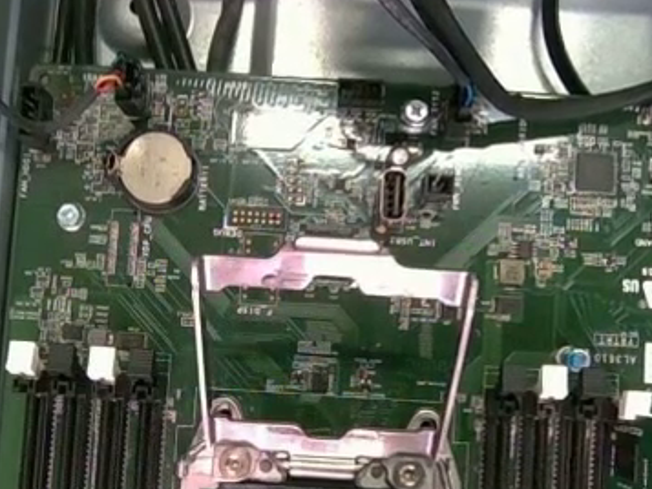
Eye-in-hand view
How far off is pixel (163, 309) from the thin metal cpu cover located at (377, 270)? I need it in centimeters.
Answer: ~6.0 cm
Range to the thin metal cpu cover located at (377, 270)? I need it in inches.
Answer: Its depth is about 7.9 in.
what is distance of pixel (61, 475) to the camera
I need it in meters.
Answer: Estimated at 0.189 m.
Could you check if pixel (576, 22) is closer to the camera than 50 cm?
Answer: Yes.
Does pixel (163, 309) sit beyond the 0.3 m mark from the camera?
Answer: No.
